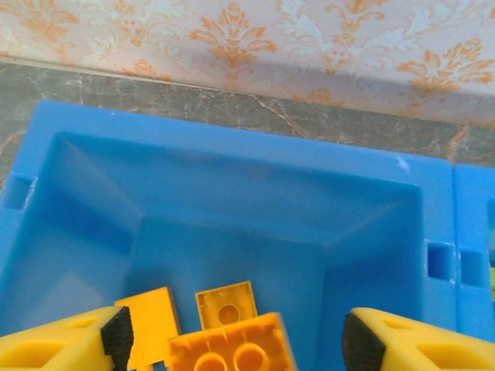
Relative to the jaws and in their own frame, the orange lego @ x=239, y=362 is 0.1 centimeters right, 3.6 centimeters down and 1.6 centimeters forward.
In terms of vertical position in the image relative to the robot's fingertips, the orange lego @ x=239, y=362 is further down.
